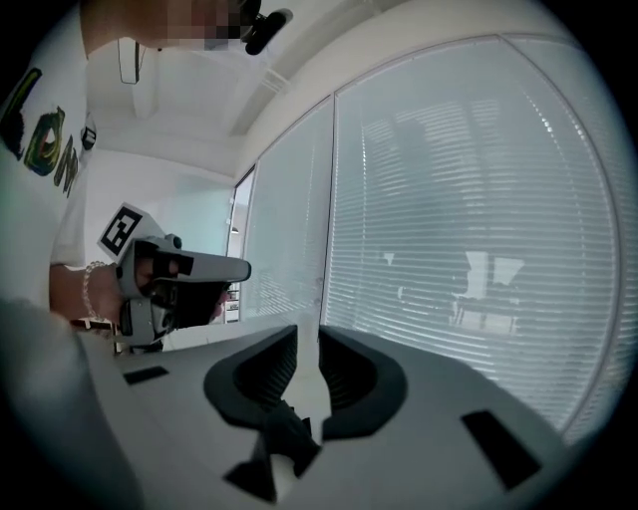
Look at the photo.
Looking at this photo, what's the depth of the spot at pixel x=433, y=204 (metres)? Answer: 0.410 m.
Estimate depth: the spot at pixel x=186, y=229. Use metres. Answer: 1.718 m.
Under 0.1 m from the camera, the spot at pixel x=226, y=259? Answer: No.
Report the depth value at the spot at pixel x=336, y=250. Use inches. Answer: 26.9 in.
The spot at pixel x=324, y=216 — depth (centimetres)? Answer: 74.8 cm.
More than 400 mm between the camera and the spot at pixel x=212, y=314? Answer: No.
